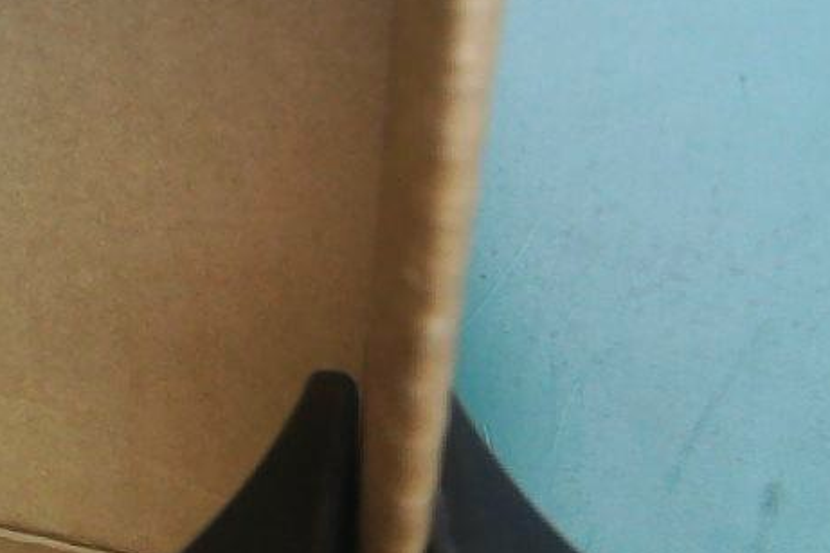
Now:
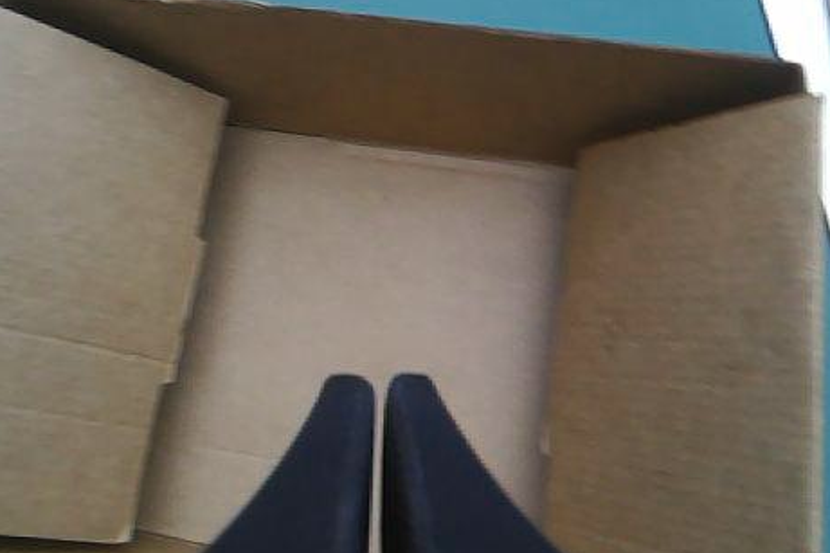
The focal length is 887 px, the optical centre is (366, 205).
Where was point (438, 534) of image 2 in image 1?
on the gripper
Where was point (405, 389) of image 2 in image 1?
on the gripper
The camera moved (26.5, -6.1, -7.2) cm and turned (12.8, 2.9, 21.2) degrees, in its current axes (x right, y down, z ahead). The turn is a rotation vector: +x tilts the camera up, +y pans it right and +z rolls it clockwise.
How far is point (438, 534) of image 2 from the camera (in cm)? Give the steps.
In image 1: it moves with the camera, so can't triangulate
Depth ≈ 8.0 cm
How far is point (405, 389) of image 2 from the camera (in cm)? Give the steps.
In image 1: it moves with the camera, so can't triangulate
Depth ≈ 11.3 cm
